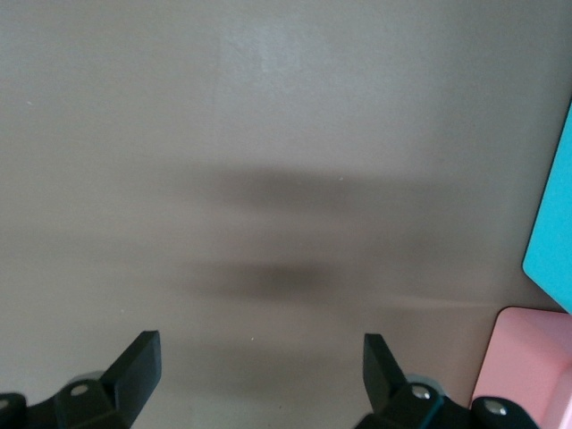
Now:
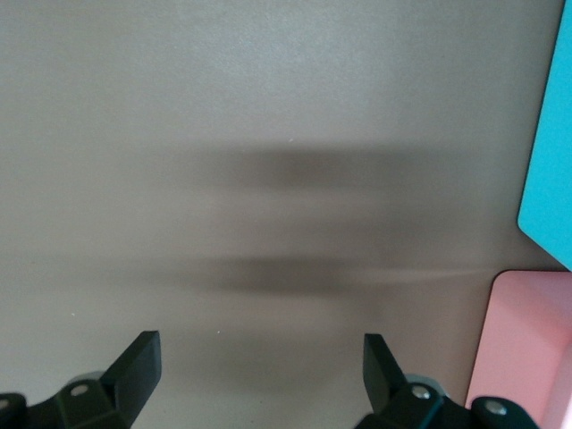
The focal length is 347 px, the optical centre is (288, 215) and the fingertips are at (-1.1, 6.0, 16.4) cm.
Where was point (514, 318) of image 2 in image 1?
[516, 348]
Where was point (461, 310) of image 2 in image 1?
[467, 338]
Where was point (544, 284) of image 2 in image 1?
[545, 321]
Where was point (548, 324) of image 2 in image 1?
[547, 354]
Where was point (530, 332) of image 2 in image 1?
[531, 359]
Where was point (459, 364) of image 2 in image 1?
[461, 385]
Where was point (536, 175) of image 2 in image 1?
[545, 222]
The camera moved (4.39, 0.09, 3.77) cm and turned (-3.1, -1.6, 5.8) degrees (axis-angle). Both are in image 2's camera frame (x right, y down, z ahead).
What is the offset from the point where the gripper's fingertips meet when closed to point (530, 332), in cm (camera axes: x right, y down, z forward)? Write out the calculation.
Match in image 1: (531, 359)
Lens distortion: small
Without the rotation = (531, 359) rotated by (3.1, 1.6, -5.8) degrees = (553, 315)
Disparity in x = 553 - 530 = 23 px
Pixels from centre = 553 - 288 = 265 px
Depth = (focal length × move right - pixels from centre × move ahead) / disparity = (347 × 4.39 - 265 × 3.77) / 23 = (1523.33 - 999.05) / 23 = 524.28 / 23 = 22.8 cm
Right of the camera ≈ 16.2 cm
Down from the camera ≈ 7.7 cm
Offset = (right, down, depth) - fingertips = (16.2, 7.7, 22.8) - (-1.1, 6.0, 16.4) = (17.3, 1.7, 6.4) cm
Would closing now pinch that exact spot? no
